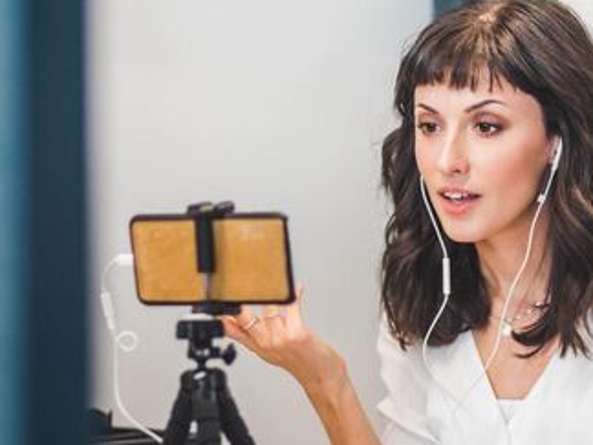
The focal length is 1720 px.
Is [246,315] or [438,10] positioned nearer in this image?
[246,315]

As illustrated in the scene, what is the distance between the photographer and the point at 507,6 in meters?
2.31

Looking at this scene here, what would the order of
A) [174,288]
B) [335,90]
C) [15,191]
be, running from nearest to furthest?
[15,191] < [174,288] < [335,90]

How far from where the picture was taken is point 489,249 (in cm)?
234

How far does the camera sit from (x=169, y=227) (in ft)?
5.04

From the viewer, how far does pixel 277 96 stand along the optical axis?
285 cm

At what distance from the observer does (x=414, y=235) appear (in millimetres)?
2386

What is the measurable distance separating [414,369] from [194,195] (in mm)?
527

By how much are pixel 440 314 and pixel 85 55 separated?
156cm

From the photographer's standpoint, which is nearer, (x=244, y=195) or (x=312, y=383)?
(x=312, y=383)

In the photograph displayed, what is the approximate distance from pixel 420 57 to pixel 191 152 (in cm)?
51

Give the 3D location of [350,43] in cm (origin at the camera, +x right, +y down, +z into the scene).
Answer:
(9, -31, 299)

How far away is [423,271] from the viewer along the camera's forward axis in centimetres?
237

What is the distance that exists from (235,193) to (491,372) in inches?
25.2

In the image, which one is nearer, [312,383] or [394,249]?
[312,383]

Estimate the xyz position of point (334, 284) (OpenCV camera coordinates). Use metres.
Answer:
(0.06, 0.11, 2.96)

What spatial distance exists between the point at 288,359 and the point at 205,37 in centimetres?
89

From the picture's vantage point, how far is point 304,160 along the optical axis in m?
2.90

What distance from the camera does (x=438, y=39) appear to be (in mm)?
2298

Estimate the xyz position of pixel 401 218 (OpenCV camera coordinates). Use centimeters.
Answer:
(15, -1, 242)

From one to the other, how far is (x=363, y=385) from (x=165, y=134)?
68 cm

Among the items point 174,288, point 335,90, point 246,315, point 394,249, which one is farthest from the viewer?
point 335,90

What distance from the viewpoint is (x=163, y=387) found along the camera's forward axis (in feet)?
8.55
